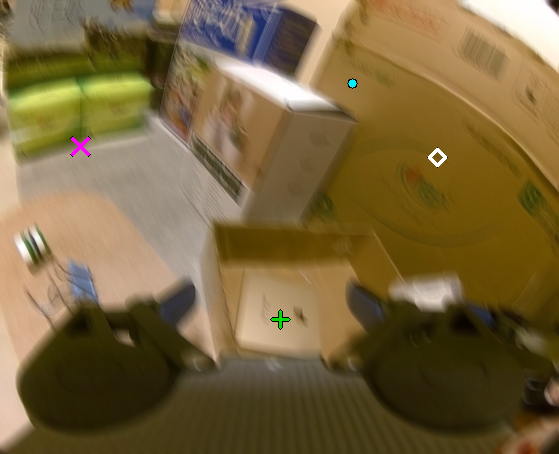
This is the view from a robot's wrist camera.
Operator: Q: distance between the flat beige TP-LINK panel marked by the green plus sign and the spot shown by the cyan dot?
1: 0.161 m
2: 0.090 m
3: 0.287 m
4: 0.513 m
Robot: 3
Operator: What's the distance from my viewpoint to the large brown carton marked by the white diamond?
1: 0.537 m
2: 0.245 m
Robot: 2
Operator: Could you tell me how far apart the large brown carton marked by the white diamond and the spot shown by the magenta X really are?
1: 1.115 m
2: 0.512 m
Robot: 2
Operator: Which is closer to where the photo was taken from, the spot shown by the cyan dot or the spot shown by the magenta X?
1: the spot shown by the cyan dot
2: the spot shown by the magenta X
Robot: 1
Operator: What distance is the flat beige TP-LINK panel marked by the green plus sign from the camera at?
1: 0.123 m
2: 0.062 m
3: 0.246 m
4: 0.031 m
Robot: 3
